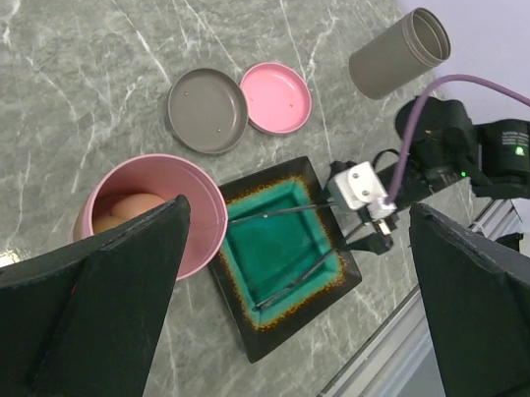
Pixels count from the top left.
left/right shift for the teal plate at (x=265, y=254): 0.058 meters to the left
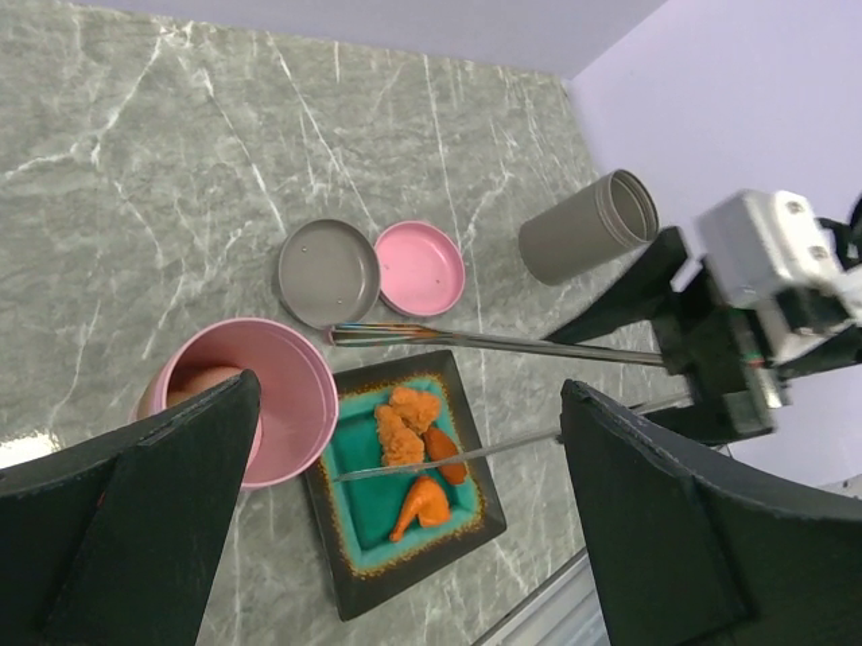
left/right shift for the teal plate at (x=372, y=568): 0.046 meters to the left
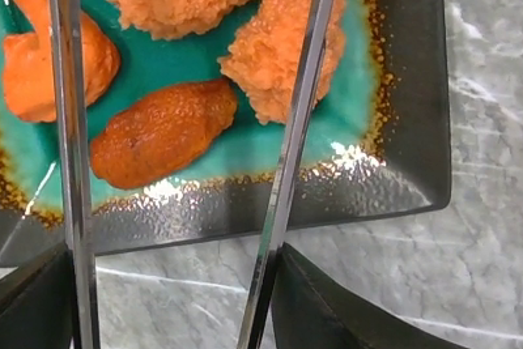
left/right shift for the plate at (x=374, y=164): 0.077 meters to the right
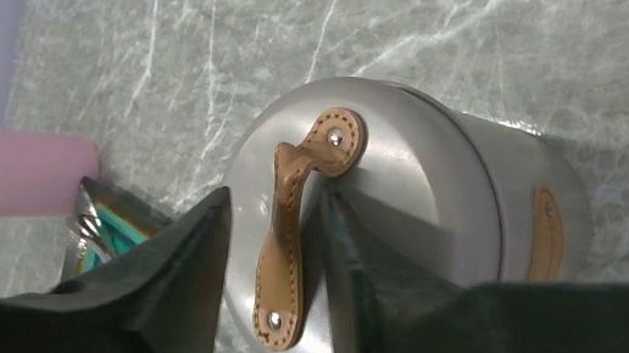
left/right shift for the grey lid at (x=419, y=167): 0.042 meters to the right
